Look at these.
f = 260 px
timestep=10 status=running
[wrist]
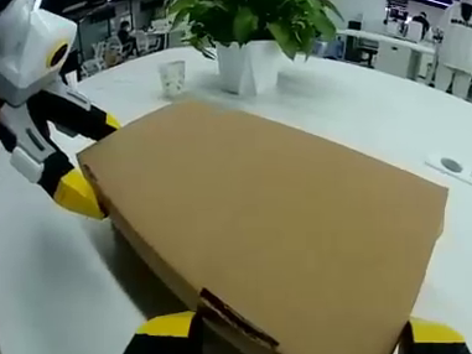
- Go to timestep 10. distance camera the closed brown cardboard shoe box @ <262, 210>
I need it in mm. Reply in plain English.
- The closed brown cardboard shoe box @ <262, 210> has a depth from the camera of 135mm.
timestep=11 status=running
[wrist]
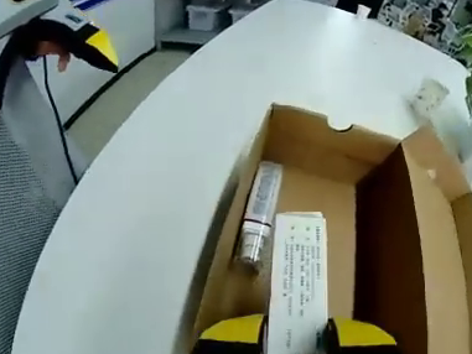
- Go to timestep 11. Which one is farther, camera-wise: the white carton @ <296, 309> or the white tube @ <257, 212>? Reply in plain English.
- Looking at the white carton @ <296, 309> and the white tube @ <257, 212>, the one further back is the white tube.
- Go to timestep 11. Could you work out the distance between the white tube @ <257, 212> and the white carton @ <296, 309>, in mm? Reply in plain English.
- The white tube @ <257, 212> and the white carton @ <296, 309> sit about 151mm from each other.
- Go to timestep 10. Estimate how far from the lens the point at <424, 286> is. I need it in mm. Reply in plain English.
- The point at <424, 286> sits 169mm from the camera.
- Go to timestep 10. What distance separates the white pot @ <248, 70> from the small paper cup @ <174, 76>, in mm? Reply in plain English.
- The actual distance between the white pot @ <248, 70> and the small paper cup @ <174, 76> is close to 188mm.
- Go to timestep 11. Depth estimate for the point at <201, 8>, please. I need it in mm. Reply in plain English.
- The point at <201, 8> lies at roughly 2026mm from the camera.
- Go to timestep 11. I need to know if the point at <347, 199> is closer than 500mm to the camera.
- yes
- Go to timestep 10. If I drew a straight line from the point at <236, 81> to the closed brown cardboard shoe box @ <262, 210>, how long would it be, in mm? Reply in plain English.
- The point at <236, 81> and the closed brown cardboard shoe box @ <262, 210> are 501mm apart.
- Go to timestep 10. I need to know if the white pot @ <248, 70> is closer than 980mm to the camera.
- yes
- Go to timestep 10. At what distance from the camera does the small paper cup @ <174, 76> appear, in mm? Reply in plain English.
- The estimated depth of the small paper cup @ <174, 76> from the camera is 600mm.
